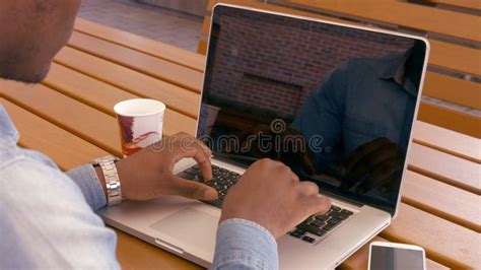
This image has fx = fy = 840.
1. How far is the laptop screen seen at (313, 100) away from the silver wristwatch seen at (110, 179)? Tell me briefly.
It comes to 1.1 ft.
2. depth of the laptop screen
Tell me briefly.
That's 4.1 ft.
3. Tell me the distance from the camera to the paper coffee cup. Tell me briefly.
4.3 ft, roughly.
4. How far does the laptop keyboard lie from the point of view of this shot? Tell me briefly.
Maybe 3.8 ft.
